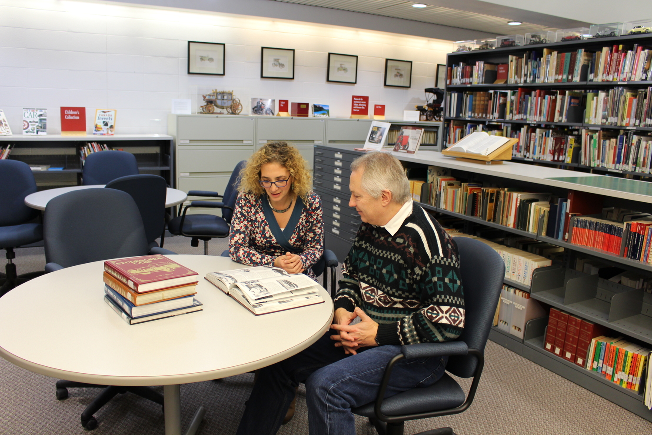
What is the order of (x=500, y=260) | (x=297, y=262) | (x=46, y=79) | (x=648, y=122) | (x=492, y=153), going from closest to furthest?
(x=500, y=260)
(x=297, y=262)
(x=492, y=153)
(x=648, y=122)
(x=46, y=79)

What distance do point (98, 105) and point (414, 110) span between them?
14.7 feet

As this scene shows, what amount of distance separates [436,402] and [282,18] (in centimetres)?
546

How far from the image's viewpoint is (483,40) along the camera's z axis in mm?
5801

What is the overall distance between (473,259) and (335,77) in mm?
5380

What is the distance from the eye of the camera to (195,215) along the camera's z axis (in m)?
4.13

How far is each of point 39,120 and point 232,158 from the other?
207 centimetres

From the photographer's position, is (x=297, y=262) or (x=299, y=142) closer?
(x=297, y=262)

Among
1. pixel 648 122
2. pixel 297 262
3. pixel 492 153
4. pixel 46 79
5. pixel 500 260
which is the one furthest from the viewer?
pixel 46 79

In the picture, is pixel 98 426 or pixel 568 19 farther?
pixel 568 19

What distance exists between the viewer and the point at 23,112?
200 inches

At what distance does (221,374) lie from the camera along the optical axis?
48.1 inches

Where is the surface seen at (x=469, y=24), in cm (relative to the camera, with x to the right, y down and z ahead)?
(213, -287, 707)

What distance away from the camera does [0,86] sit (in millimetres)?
5004

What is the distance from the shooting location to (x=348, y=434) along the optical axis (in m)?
1.48

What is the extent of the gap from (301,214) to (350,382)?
970 mm

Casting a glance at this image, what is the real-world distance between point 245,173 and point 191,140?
3.41 meters

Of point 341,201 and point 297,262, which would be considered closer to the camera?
point 297,262

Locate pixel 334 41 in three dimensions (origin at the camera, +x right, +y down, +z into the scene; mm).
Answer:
(124, -2439, 6613)

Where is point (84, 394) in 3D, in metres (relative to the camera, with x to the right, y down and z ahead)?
(-1.21, 0.89, 2.38)

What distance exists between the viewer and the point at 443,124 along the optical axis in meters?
6.30

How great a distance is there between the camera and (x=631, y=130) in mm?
4406

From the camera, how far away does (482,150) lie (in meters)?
3.28
